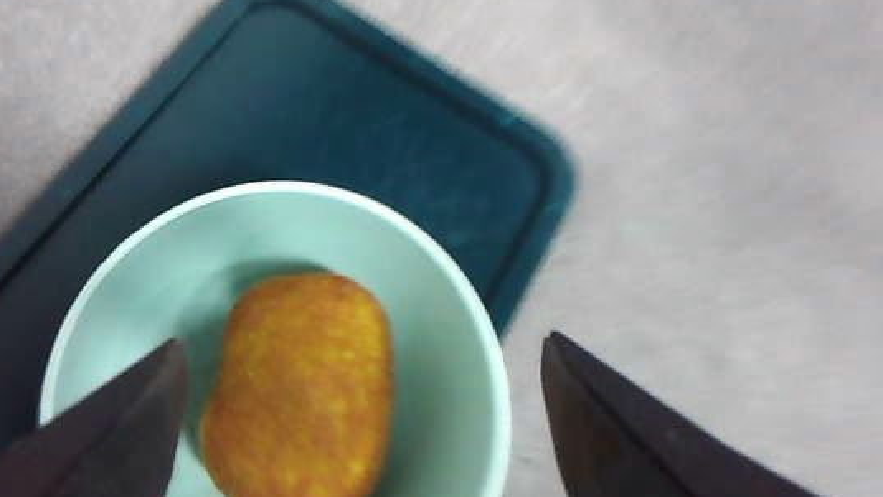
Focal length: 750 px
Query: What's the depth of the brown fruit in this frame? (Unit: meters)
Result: Around 0.205m.
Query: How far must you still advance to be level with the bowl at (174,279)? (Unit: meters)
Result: Around 0.103m.
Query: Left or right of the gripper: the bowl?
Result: Left.
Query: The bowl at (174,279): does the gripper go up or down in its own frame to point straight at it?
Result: Down.
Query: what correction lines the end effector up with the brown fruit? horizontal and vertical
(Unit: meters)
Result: Left by 0.020m and down by 0.062m.
